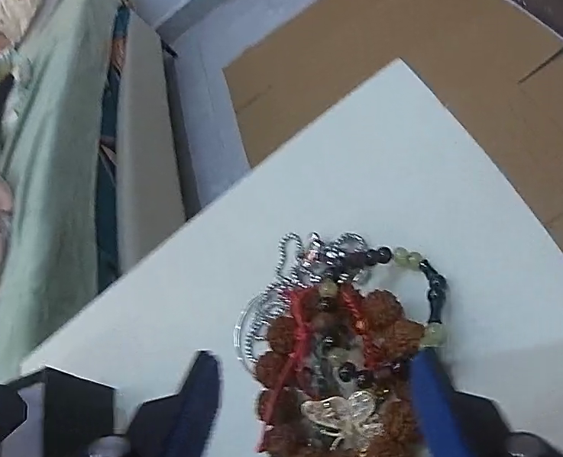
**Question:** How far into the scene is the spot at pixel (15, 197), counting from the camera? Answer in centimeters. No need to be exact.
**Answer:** 67 cm

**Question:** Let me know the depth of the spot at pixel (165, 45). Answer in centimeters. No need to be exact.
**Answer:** 161 cm

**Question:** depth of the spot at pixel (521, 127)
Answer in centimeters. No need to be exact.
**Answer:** 70 cm

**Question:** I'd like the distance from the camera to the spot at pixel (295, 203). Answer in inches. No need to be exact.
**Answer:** 11 in

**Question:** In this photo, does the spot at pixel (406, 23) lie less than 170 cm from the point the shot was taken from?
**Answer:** yes

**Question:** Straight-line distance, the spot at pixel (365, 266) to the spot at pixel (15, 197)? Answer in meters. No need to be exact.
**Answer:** 0.65 m

